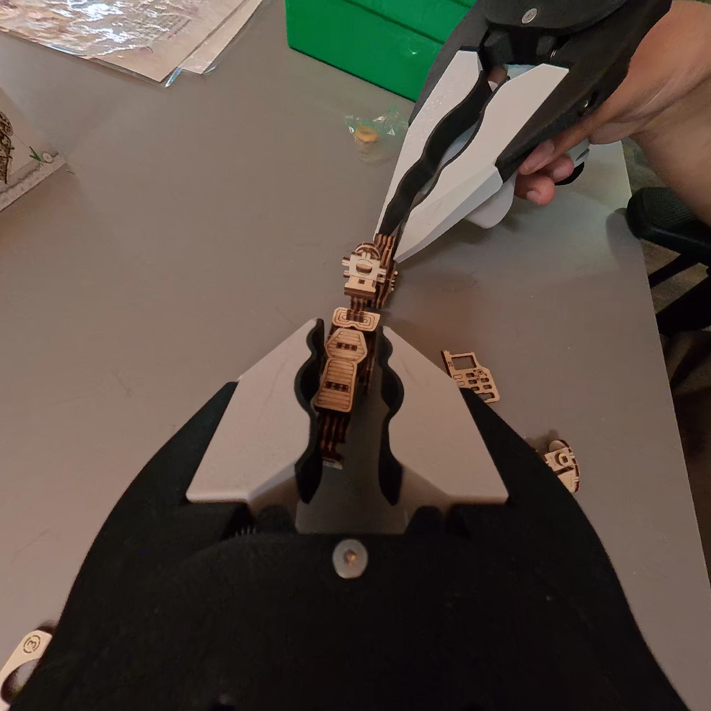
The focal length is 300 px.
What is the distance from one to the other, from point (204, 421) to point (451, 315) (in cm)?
17.4

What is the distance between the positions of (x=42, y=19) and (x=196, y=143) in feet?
0.607

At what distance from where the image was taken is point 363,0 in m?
0.259

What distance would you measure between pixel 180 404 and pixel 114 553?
0.355 feet

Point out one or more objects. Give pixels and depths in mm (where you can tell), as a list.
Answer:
- yellow ring (367, 132)
- grey table (173, 269): 181 mm
- green box (365, 42): 284 mm

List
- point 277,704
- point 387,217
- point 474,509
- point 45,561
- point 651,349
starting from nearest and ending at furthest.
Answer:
point 277,704, point 474,509, point 45,561, point 387,217, point 651,349

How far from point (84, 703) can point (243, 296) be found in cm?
17.1

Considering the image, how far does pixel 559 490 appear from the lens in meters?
0.065

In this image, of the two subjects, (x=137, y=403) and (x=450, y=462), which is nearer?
(x=450, y=462)

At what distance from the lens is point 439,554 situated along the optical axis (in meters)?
0.051

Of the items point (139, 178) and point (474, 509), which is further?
point (139, 178)

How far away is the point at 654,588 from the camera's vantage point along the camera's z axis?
0.160 m

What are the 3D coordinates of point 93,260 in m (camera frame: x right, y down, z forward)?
(-0.153, -0.055, 0.173)

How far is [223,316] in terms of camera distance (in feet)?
0.577

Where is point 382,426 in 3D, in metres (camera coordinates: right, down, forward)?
(0.015, 0.039, 0.166)

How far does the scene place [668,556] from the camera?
6.62 inches

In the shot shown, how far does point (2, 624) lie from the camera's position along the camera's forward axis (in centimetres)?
10.9

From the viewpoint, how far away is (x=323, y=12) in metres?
0.275
